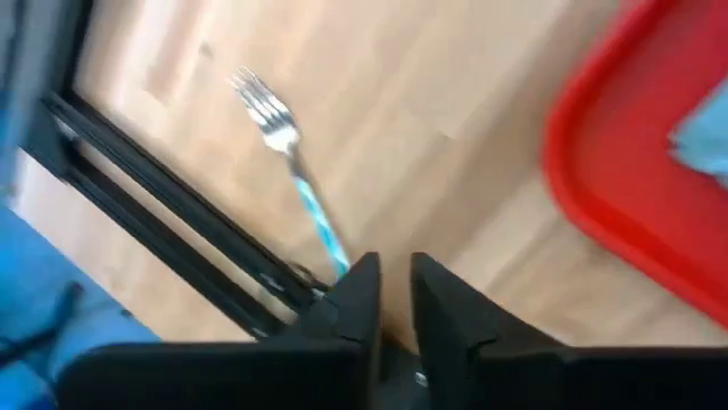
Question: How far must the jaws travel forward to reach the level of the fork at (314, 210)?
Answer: 191 mm

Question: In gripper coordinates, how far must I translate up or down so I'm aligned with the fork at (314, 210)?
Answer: 51 mm down

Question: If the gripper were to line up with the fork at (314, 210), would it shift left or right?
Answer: Left

